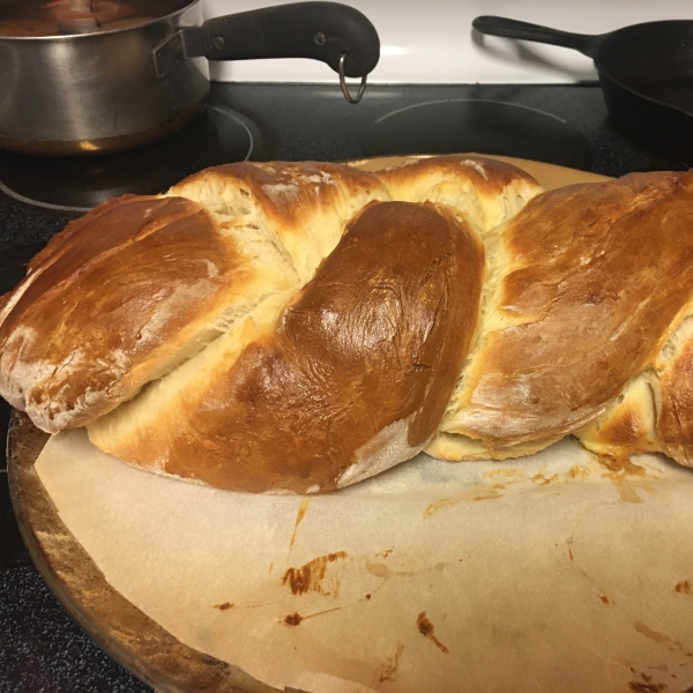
Compared to the spot at pixel column 513, row 199, how much farther from the lens is the skillet handle located at column 538, row 34 in mm? Tell me briefly.
It's 228 millimeters farther away.
Tell me how far into the scene the spot at pixel column 498, row 497 sits, measured from the camera. I need it in mm. Tell me briefly.
Estimated at 599 millimeters.
Compute the norm of the vector from the skillet handle located at column 538, row 34 to the spot at pixel column 498, row 497. I need it in mm. Tell me briefly.
roughly 462 millimeters
Can you tell how far the spot at pixel column 367, row 518 is from the camera in mm? Tell me briefly.
Close to 590 millimeters.
What distance is the spot at pixel column 266, row 535 from the camera at in mm? Tell me briefly.
Its depth is about 582 millimeters.
